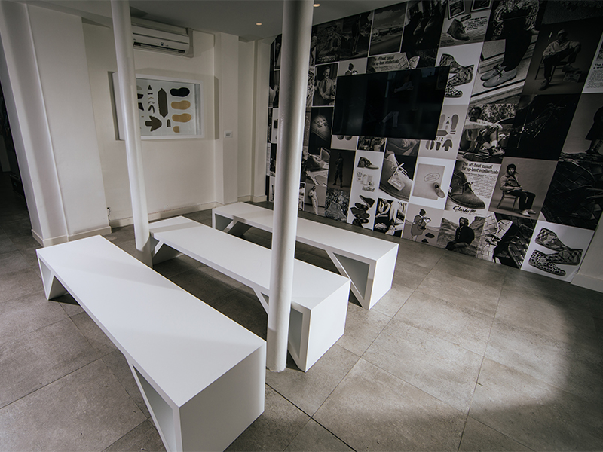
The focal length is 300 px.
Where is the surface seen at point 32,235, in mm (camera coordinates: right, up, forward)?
(-3500, -125, 3723)

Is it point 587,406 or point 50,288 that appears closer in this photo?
point 587,406

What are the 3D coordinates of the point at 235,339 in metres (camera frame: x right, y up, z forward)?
(-0.34, -0.58, 1.52)

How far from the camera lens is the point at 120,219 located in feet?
14.0

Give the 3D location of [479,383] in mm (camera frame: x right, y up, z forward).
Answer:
(1137, -1013, 1965)

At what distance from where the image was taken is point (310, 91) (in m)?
4.89

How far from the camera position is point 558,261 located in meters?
3.44

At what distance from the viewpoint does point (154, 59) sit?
4.13m

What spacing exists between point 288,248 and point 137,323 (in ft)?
3.06

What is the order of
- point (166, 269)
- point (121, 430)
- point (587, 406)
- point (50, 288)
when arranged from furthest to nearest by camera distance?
point (166, 269), point (50, 288), point (587, 406), point (121, 430)

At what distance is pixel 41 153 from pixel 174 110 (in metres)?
1.86

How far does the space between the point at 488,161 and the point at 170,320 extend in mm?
3782

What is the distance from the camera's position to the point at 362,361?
2062 millimetres

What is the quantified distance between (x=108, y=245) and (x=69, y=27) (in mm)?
2549

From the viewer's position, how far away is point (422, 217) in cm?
423

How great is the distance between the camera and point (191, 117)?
4726 millimetres

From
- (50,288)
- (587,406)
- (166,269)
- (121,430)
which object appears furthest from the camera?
(166,269)

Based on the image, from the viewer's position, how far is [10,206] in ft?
15.5

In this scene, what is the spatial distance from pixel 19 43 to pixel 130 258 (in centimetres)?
264

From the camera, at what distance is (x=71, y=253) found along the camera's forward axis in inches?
94.3

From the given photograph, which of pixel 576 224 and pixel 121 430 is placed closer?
pixel 121 430

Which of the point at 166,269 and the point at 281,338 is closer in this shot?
the point at 281,338

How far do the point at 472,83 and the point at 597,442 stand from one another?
3443 mm
